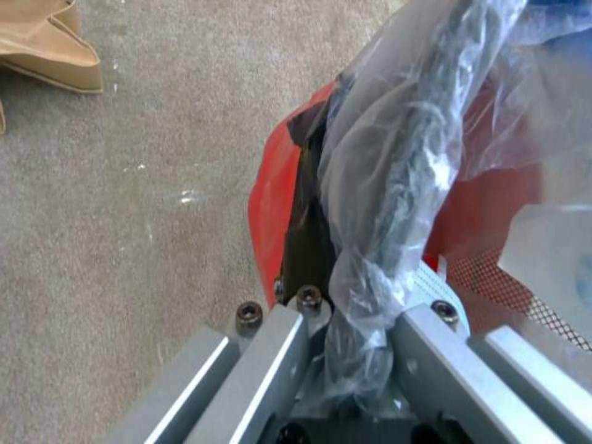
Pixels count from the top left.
**Question:** From where this photo was taken, how far away is the spot at 252,142 (centimetres)? Digits only.
**Answer:** 43.2

**Question:** Is it the case that the spot at 207,244 lies farther from the camera than the spot at 288,32? (yes/no)
**Answer:** no

**Question:** distance from camera to the spot at 34,312 (centimetres)? Digits only.
**Answer:** 30.7

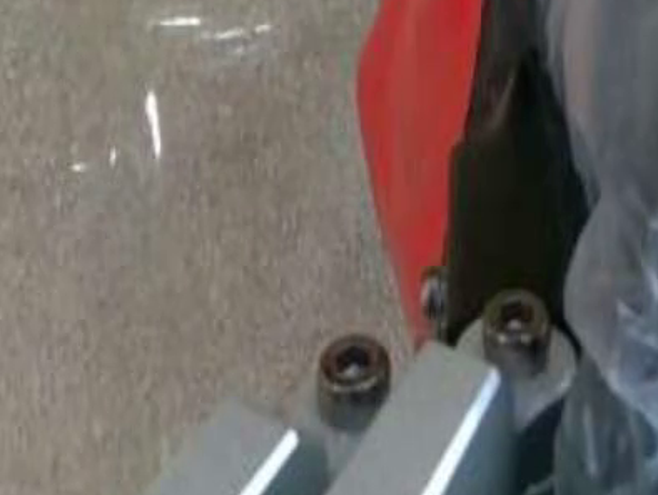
**Question:** From where this photo was taken, how far away is the spot at 206,494 (centimetres)? Digits only.
**Answer:** 8.7

**Question:** Is it the case that the spot at 189,139 lies farther from the camera than the spot at 501,168? (yes/no)
**Answer:** yes

**Question:** distance from camera to the spot at 176,156 (centimetres)? Digits only.
**Answer:** 37.8

